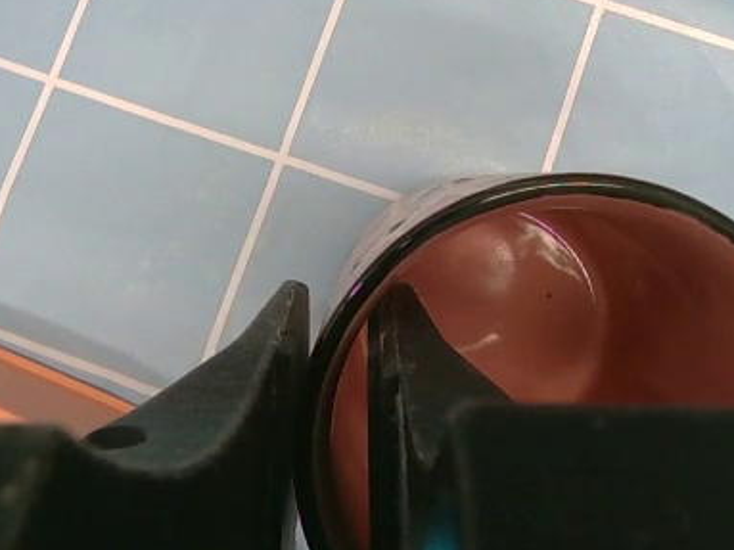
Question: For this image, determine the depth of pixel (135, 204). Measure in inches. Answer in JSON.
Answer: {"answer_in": 9.6}

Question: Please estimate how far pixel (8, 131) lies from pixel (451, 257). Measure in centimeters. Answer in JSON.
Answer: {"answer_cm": 16.1}

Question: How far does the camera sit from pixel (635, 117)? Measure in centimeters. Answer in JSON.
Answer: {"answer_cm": 23.7}

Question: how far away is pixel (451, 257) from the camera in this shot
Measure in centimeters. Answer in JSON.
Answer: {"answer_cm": 17.1}

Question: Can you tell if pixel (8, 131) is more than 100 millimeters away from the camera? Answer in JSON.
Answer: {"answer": true}

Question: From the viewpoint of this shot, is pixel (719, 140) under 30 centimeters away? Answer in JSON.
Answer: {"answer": true}

